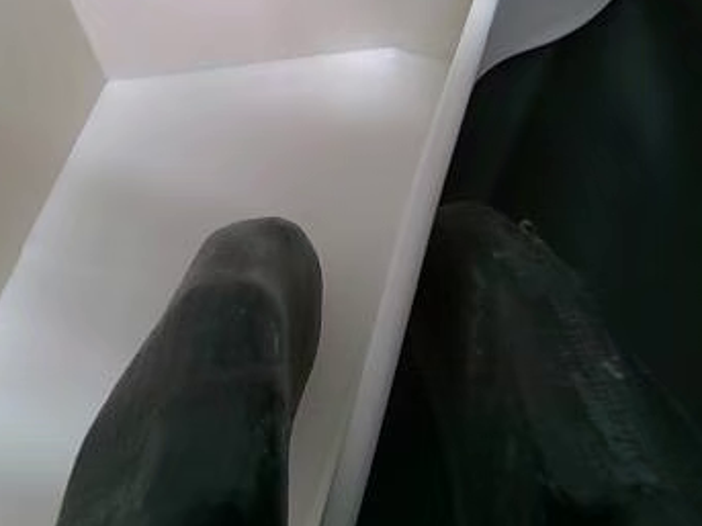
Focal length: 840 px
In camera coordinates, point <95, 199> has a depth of 13.0 centimeters.
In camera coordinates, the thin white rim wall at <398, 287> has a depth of 7.5 centimeters.
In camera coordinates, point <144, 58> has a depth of 13.6 centimeters.
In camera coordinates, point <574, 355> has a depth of 6.6 centimeters.
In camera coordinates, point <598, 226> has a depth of 12.6 centimeters.
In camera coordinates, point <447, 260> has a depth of 8.0 centimeters.
